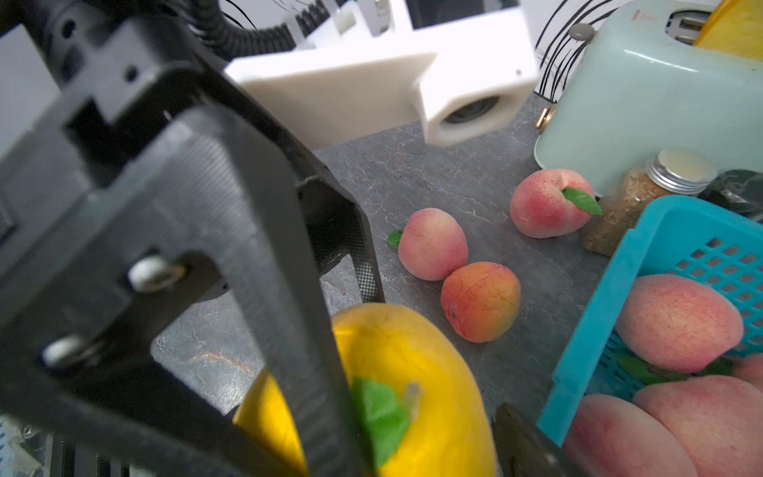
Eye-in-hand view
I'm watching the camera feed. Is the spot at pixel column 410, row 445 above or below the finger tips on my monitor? below
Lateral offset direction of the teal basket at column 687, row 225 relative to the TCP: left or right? right
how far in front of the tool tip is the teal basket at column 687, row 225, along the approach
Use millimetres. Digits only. 142
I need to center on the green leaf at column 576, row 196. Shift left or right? right
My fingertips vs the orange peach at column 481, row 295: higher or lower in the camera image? lower
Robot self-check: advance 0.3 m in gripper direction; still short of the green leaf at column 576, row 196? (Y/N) N
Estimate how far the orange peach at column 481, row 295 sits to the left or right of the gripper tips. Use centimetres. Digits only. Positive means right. +9.2
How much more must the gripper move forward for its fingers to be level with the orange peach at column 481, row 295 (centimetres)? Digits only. 12.5
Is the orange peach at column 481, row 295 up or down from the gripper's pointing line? down
